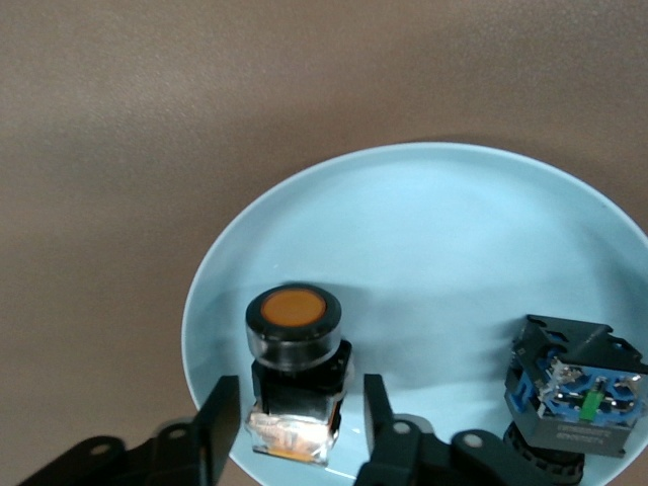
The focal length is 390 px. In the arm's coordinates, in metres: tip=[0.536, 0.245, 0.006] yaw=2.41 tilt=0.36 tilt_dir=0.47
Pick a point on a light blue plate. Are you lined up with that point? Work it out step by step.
Light blue plate: at (434, 254)
Where the gripper would land: (302, 395)
Gap right in the picture ≈ 0.049 m
Gap up in the picture ≈ 0.062 m
Picture right, in the arm's axes = (cos(yaw), sin(yaw)) = (cos(2.41), sin(2.41)) = (-0.744, 0.668)
Picture up, in the arm's axes = (-sin(yaw), cos(yaw)) = (-0.668, -0.744)
Move = gap right × picture right + gap up × picture up = 0.049 × (-0.744, 0.668) + 0.062 × (-0.668, -0.744) = (-0.078, -0.013) m
Goal = tip + move = (0.536, 0.245) + (-0.078, -0.013) = (0.458, 0.232) m
Length of the move = √((-0.078)² + (-0.013)²) = 0.079 m
Lined up (within 0.02 m)? 0.079 ≥ 0.02, so no
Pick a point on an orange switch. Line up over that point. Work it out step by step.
Orange switch: at (293, 376)
Where the gripper would land: (302, 395)
Gap right in the picture ≈ 0.000 m
Gap up in the picture ≈ 0.023 m
Picture right, in the arm's axes = (cos(yaw), sin(yaw)) = (cos(2.41), sin(2.41)) = (-0.744, 0.668)
Picture up, in the arm's axes = (-sin(yaw), cos(yaw)) = (-0.668, -0.744)
Move = gap right × picture right + gap up × picture up = 0.000 × (-0.744, 0.668) + 0.023 × (-0.668, -0.744) = (-0.015, -0.017) m
Goal = tip + move = (0.536, 0.245) + (-0.015, -0.017) = (0.521, 0.228) m
Length of the move = √((-0.015)² + (-0.017)²) = 0.023 m
Already lined up (within 0.02 m)? 0.023 ≥ 0.02, so no
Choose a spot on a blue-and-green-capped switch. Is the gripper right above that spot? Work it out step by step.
Blue-and-green-capped switch: at (577, 394)
Where the gripper would land: (302, 395)
Gap right in the picture ≈ 0.098 m
Gap up in the picture ≈ 0.024 m
Picture right, in the arm's axes = (cos(yaw), sin(yaw)) = (cos(2.41), sin(2.41)) = (-0.744, 0.668)
Picture up, in the arm's axes = (-sin(yaw), cos(yaw)) = (-0.668, -0.744)
Move = gap right × picture right + gap up × picture up = 0.098 × (-0.744, 0.668) + 0.024 × (-0.668, -0.744) = (-0.089, 0.048) m
Goal = tip + move = (0.536, 0.245) + (-0.089, 0.048) = (0.447, 0.293) m
Length of the move = √((-0.089)² + 0.048²) = 0.101 m
Lined up (within 0.02 m)? 0.101 ≥ 0.02, so no
